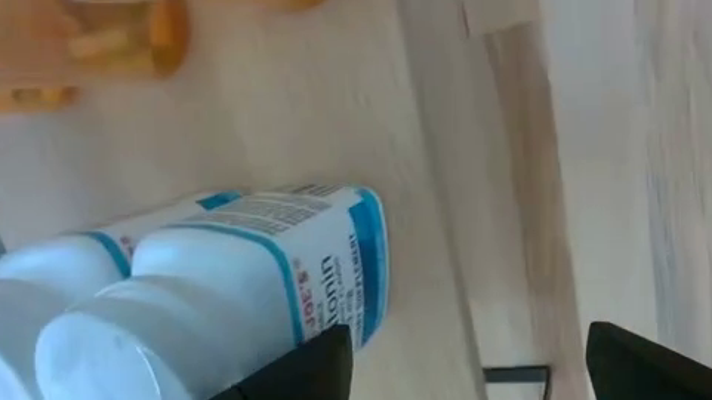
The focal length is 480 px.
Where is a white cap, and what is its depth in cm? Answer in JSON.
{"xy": [0, 311], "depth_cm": 9.2}
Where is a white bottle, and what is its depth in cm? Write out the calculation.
Pixel: (264, 271)
Edge pixels: (37, 376), (385, 239)
Size in the image = √((385 − 37)² + (376 − 239)²) = 374 px
Actual size ≈ 8.4 cm
Distance = focal length × actual size / size in the image = 480 × 8.4 / 374 = 10.8 cm
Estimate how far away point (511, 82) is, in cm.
26.0
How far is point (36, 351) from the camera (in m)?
0.086
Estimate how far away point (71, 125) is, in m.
0.171
